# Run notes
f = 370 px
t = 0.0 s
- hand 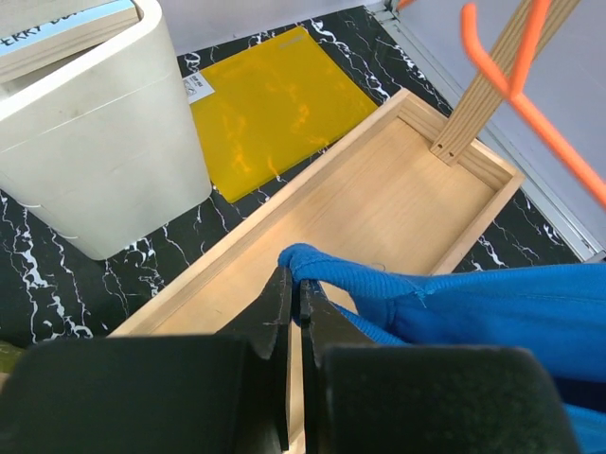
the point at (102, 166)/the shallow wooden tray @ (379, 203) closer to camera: point at (102, 166)
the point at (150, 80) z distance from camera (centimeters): 32.5
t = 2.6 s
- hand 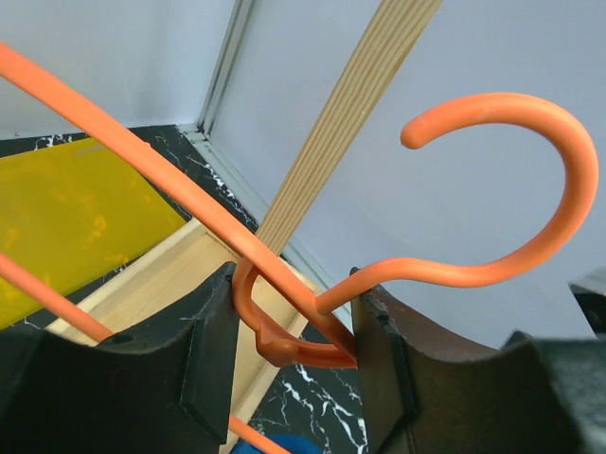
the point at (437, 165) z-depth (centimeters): 55.3
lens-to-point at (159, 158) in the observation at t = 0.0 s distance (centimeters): 41.1
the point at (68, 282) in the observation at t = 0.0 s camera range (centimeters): 47.6
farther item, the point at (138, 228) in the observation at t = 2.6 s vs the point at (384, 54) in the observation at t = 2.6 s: point at (138, 228) in the observation at t = 2.6 s
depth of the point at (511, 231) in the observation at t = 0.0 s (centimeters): 56.7
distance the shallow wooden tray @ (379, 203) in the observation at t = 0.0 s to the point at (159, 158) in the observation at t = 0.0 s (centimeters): 31.5
